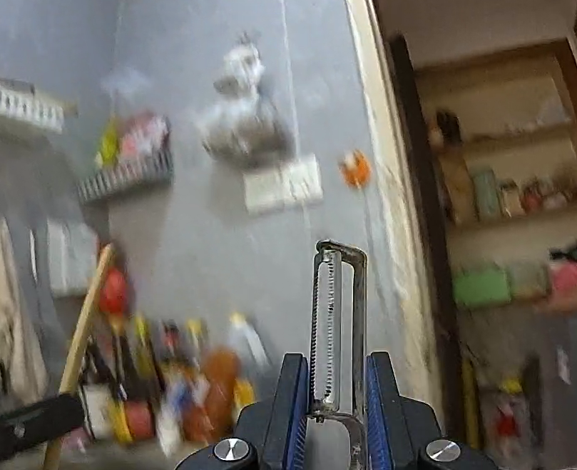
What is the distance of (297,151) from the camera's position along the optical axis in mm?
918

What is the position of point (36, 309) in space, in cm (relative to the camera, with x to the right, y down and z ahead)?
(-58.4, 16.4, 88.1)

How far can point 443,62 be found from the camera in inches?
78.81

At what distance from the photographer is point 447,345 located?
1.396 metres

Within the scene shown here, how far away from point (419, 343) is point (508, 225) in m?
1.420

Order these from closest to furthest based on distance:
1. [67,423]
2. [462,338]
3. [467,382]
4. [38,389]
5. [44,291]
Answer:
[67,423], [38,389], [44,291], [467,382], [462,338]

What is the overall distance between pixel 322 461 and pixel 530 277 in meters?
1.430

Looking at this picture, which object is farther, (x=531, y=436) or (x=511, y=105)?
(x=511, y=105)

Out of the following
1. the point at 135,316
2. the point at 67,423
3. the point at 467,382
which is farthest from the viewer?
the point at 467,382

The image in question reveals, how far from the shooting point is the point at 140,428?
2.594ft

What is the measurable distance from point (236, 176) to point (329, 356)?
2.875 feet

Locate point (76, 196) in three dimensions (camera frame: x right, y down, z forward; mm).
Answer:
(-559, -105, 1057)

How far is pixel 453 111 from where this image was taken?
209.4 centimetres

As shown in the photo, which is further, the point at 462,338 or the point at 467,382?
the point at 462,338

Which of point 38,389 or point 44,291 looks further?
point 44,291

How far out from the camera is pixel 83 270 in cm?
95.7

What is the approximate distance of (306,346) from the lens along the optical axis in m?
0.864

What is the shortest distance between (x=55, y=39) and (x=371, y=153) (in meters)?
0.930

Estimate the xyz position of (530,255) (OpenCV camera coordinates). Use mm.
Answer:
(1142, 90, 1855)

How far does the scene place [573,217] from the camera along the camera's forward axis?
1.779 m

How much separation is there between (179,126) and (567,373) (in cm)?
122.8

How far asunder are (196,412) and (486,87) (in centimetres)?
206.1

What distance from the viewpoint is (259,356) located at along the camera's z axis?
82.6 centimetres
